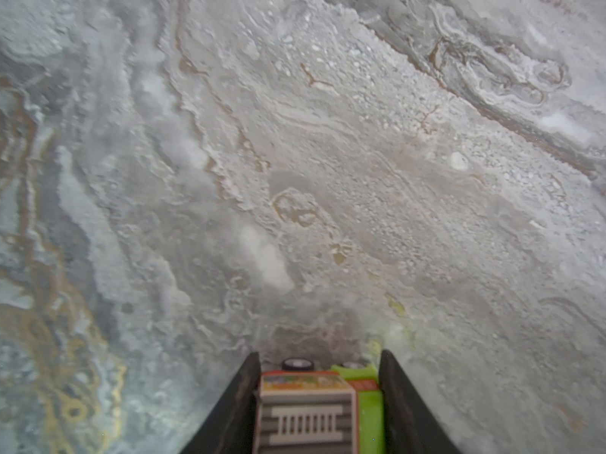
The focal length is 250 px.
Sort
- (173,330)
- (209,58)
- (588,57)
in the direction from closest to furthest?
(173,330)
(209,58)
(588,57)

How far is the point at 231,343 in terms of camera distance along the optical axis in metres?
0.108

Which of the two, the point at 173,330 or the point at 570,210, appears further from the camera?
the point at 570,210

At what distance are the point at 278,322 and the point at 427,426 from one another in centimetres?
6.5

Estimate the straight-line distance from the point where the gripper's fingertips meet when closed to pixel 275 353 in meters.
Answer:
0.021

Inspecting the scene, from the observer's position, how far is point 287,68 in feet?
0.449

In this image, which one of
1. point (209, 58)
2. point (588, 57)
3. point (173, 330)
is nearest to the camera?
point (173, 330)

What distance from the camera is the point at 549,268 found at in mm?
129

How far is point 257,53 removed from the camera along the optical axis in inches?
5.38

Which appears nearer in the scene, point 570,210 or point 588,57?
point 570,210

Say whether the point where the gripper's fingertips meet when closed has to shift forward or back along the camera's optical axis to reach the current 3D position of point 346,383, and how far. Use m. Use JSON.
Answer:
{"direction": "back", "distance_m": 0.018}

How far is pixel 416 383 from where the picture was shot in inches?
4.40

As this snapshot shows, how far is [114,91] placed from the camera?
125 millimetres

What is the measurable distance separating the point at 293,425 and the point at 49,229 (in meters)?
0.120

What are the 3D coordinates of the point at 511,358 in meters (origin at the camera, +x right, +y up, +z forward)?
(0.100, -0.059, 0.118)

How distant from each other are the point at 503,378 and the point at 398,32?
18.3 cm

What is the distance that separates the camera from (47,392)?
9.9 cm

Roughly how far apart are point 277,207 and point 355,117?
2.48 inches

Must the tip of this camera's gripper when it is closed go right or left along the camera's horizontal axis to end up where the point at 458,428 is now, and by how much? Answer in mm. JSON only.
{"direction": "right", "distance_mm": 62}

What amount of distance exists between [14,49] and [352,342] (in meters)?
0.199

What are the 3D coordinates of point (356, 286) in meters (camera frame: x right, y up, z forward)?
(0.025, -0.026, 0.118)

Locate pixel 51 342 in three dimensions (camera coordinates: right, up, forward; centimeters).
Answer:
(-9.5, -4.1, 10.2)

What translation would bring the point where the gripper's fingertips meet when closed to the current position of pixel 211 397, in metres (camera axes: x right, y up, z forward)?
(-0.042, -0.014, 0.008)

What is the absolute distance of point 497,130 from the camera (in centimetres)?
14.3

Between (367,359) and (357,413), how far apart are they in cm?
4.1

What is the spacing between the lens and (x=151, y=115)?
0.124 m

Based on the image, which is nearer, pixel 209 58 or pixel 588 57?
pixel 209 58
